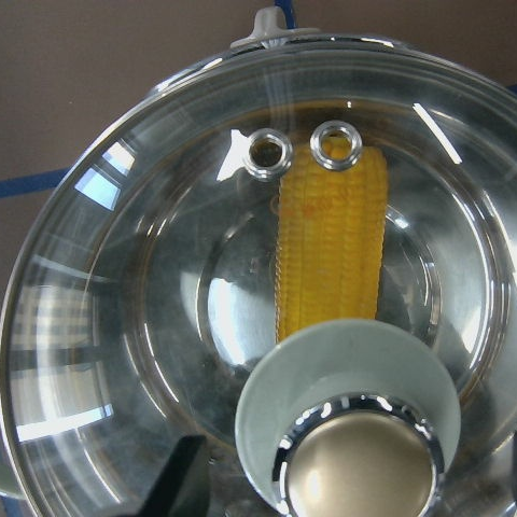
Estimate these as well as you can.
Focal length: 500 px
Is the lid at pixel (140,320) beyond where the jaws end up after a 4.8 cm advance along their pointing direction? -> Yes.
Could you tell me how far to the left or right the lid at pixel (140,320) is from the fingers? Report lengths in cm. Count right as positive. -> -9.6
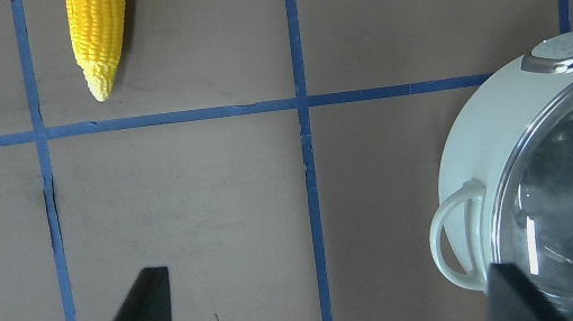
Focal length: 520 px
Is the lid at pixel (566,217) beyond where the jaws end up after a 16 cm advance along their pointing direction? -> Yes.
Could you tell me how far to the left or right the lid at pixel (566,217) is from the fingers? Report lengths in cm. Use signs: + is right. -> 22.2
